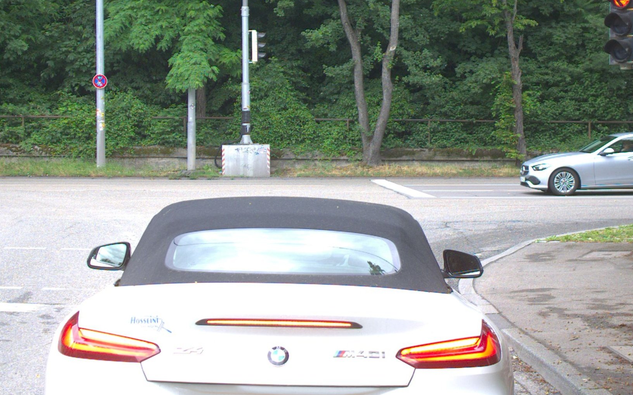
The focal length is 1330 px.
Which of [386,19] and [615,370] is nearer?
[615,370]

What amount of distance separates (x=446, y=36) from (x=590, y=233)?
21081 millimetres

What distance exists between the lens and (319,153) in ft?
134

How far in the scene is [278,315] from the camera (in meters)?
4.87

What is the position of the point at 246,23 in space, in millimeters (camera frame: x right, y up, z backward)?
(-2346, 5811, -44655)

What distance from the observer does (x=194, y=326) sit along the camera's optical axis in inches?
184

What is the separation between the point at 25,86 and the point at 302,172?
9.73 m

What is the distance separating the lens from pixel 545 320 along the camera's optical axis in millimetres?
11713

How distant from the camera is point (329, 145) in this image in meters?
41.0

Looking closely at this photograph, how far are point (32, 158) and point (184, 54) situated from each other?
21.0 ft

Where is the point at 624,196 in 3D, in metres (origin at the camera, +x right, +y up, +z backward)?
(6.97, 0.02, -30.14)

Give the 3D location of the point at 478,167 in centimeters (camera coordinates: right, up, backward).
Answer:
(497, 92, -4082)

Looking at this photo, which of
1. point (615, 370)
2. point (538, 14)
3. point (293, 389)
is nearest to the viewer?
point (293, 389)

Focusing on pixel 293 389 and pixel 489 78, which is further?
pixel 489 78

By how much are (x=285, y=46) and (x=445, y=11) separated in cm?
537

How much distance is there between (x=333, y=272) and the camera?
212 inches

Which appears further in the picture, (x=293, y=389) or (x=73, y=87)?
(x=73, y=87)

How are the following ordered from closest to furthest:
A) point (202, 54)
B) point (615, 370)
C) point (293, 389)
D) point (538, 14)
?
point (293, 389)
point (615, 370)
point (202, 54)
point (538, 14)

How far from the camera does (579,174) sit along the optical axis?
98.9 feet

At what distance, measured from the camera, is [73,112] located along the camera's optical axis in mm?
41520

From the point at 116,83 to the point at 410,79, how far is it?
401 inches

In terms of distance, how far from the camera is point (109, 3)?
3917cm

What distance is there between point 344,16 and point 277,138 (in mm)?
4244
